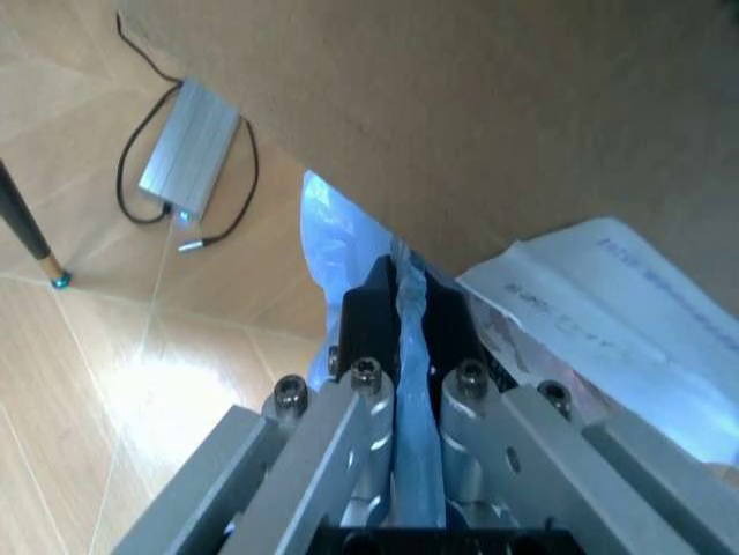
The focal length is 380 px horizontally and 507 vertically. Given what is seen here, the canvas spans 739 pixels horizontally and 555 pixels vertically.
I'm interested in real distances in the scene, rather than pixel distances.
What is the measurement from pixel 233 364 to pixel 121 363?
0.220m

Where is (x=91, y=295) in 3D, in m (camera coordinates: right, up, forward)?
(-0.584, -0.024, 0.783)

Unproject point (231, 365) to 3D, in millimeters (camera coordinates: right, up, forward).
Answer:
(-299, -139, 815)

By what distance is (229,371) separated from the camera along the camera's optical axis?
0.811m

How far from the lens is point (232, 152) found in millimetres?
933

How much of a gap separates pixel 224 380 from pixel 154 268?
24.5 centimetres

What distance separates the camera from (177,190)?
839mm

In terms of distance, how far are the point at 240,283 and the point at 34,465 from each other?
1.463 feet

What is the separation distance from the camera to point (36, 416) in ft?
2.337

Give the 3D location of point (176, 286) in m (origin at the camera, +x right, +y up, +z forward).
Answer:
(-0.427, -0.010, 0.827)

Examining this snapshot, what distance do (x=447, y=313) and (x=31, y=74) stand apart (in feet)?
3.797

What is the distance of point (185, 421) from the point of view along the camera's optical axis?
2.522 feet

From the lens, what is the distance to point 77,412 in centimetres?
73.0

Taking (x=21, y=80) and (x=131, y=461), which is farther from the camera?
(x=21, y=80)

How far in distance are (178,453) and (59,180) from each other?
1.721ft

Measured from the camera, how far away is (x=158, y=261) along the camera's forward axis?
830 millimetres

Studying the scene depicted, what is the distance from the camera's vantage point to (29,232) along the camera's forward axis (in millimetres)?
627

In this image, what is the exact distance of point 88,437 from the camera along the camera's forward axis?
0.724 metres

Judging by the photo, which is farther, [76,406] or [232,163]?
[232,163]

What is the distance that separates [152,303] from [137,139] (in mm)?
307
